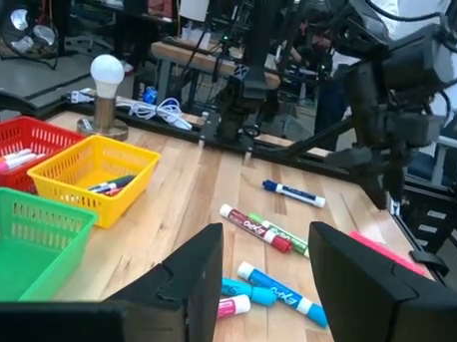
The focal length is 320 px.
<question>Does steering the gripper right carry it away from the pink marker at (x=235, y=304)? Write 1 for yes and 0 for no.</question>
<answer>1</answer>
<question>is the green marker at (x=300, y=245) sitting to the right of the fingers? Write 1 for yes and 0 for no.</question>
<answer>1</answer>
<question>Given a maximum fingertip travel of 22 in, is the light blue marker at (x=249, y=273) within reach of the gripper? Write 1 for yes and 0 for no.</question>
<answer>1</answer>
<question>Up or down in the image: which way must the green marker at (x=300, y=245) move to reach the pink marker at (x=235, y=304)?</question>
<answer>Down</answer>
